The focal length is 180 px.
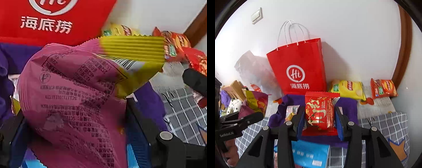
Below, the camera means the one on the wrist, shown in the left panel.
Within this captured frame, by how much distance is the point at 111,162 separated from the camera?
83 millimetres

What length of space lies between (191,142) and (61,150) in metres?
0.41

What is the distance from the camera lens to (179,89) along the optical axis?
1.611 ft

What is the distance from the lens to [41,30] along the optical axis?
305 millimetres

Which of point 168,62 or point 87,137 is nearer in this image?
point 87,137

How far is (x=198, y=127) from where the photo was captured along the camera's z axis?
443mm

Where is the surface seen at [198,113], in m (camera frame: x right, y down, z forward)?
(0.290, 0.098, 0.480)

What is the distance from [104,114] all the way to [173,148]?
39 millimetres

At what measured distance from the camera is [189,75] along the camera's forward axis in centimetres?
17.4

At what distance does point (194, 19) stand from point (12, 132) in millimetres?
726

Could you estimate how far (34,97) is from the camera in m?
0.09

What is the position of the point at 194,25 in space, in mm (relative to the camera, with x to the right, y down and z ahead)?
(372, -216, 619)

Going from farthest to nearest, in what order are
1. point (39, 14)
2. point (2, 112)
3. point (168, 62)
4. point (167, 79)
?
point (168, 62)
point (167, 79)
point (39, 14)
point (2, 112)

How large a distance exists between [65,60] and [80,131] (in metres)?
0.04

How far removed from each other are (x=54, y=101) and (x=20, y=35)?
272 mm

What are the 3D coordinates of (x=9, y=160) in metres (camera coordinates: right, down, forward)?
(-0.038, 0.034, 0.063)

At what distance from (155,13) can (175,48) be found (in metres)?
0.14

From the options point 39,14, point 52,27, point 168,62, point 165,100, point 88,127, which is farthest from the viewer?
point 168,62

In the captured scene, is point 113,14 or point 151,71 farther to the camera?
point 113,14

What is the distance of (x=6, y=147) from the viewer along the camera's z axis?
6.8 centimetres

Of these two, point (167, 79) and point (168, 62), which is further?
point (168, 62)

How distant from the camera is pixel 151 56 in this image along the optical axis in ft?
0.30

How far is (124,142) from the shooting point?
9.5cm
